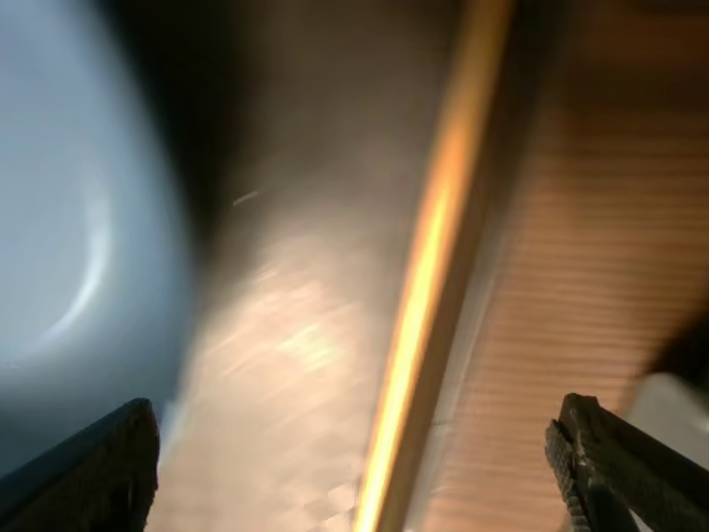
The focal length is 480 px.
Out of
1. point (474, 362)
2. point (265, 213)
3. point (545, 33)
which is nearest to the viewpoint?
point (545, 33)

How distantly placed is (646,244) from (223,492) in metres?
0.173

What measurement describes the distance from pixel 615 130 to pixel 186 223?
0.121 meters

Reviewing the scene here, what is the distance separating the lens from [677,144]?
12.7 cm

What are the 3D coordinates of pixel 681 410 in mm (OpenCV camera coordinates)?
(101, 44, 148)

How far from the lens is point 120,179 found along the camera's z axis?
13.4 cm

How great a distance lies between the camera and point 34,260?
14.7 cm

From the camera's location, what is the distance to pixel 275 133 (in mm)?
129

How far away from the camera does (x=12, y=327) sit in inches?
6.20

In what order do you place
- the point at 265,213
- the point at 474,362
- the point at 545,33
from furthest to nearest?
the point at 474,362 → the point at 265,213 → the point at 545,33

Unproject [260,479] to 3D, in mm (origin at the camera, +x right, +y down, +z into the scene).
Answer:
(-36, 82, 184)

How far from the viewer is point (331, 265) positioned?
0.144m

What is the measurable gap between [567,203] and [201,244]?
106mm

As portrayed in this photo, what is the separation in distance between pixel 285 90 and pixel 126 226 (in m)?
0.062

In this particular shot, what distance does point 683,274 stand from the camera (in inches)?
5.61

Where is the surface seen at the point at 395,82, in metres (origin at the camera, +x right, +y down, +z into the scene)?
(0.010, -0.047, 0.122)

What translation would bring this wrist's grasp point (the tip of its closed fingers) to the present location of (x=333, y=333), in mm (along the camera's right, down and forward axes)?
(-5, -13, 60)

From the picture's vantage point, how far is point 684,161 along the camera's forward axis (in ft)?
0.422

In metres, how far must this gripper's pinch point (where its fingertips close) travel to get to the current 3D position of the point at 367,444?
0.086

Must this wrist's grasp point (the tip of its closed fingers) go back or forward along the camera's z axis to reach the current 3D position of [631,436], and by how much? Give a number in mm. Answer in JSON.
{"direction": "back", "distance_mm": 19}

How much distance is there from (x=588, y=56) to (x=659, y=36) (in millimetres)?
17

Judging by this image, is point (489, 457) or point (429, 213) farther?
point (489, 457)

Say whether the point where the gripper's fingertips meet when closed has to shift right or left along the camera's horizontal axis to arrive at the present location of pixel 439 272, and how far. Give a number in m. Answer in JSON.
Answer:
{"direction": "right", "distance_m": 0.027}

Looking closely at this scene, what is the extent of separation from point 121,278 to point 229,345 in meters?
0.040

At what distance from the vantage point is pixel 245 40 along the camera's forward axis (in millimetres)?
119

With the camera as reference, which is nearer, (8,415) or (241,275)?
(241,275)

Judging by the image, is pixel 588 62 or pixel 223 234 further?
pixel 223 234
